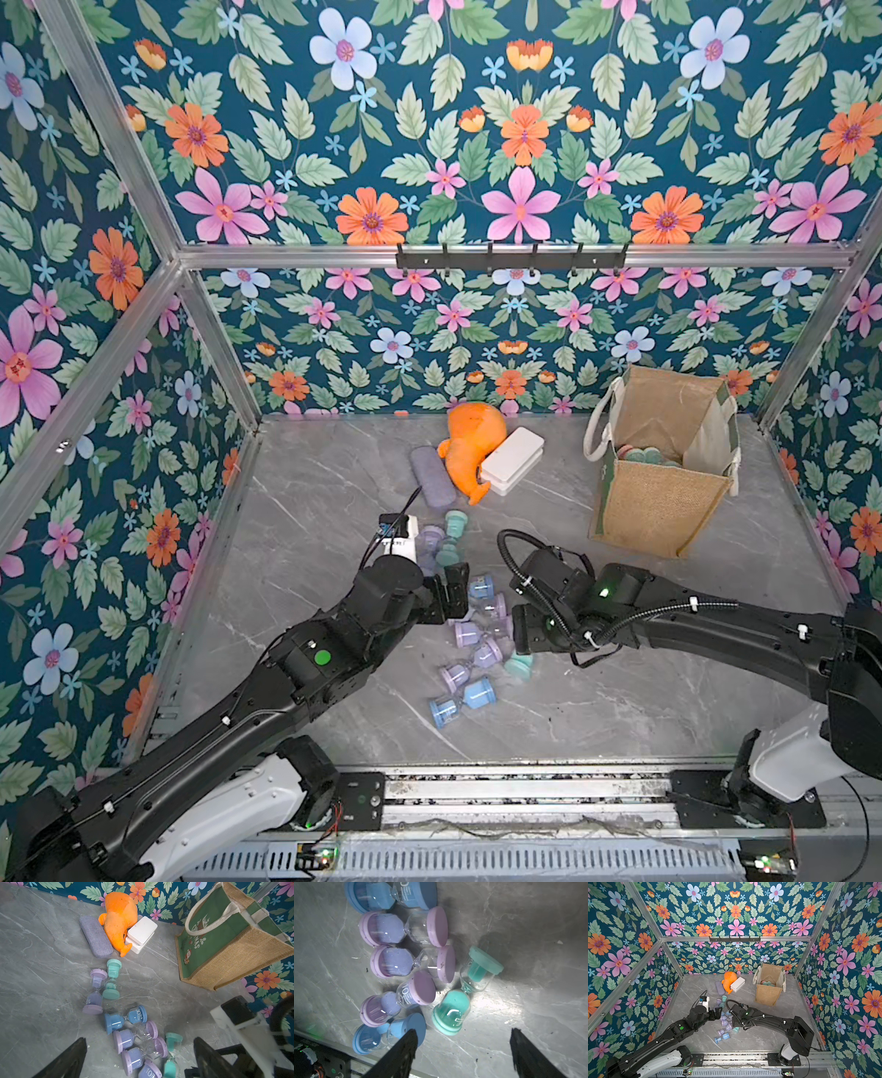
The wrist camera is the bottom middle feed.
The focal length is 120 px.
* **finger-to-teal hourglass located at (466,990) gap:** 0.064 meters.
